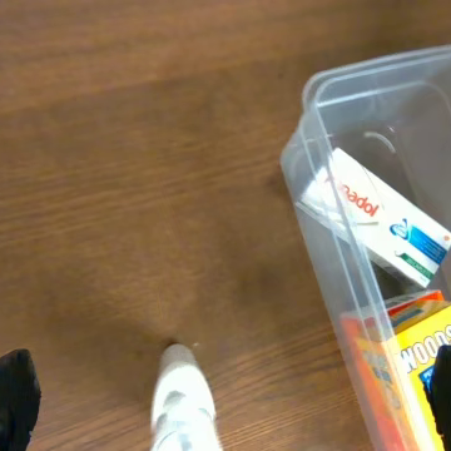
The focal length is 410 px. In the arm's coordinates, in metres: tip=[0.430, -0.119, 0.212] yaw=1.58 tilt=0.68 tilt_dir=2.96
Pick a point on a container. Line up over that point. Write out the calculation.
Container: at (402, 108)
Spot straight below the gripper: (190, 329)
Gap right in the picture ≈ 0.166 m
Gap up in the picture ≈ 0.176 m
Picture right, in the arm's axes = (cos(yaw), sin(yaw)) = (cos(1.58), sin(1.58)) = (-0.009, 1.000)
Picture up, in the arm's axes = (-sin(yaw), cos(yaw)) = (-1.000, -0.009)
Move = gap right × picture right + gap up × picture up = 0.166 × (-0.009, 1.000) + 0.176 × (-1.000, -0.009) = (-0.177, 0.164) m
Goal = tip + move = (0.430, -0.119) + (-0.177, 0.164) = (0.253, 0.045) m
Distance to move = √((-0.177)² + 0.164²) = 0.241 m
Lined up already (within 0.02 m)? 0.241 ≥ 0.02, so no
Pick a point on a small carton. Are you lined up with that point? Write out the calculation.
Small carton: at (407, 242)
Spot straight below the gripper: (190, 329)
Gap right in the picture ≈ 0.167 m
Gap up in the picture ≈ 0.067 m
Picture right, in the arm's axes = (cos(yaw), sin(yaw)) = (cos(1.58), sin(1.58)) = (-0.009, 1.000)
Picture up, in the arm's axes = (-sin(yaw), cos(yaw)) = (-1.000, -0.009)
Move = gap right × picture right + gap up × picture up = 0.167 × (-0.009, 1.000) + 0.067 × (-1.000, -0.009) = (-0.069, 0.166) m
Goal = tip + move = (0.430, -0.119) + (-0.069, 0.166) = (0.361, 0.047) m
Distance to move = √((-0.069)² + 0.166²) = 0.180 m
Lined up (within 0.02 m)? 0.180 ≥ 0.02, so no
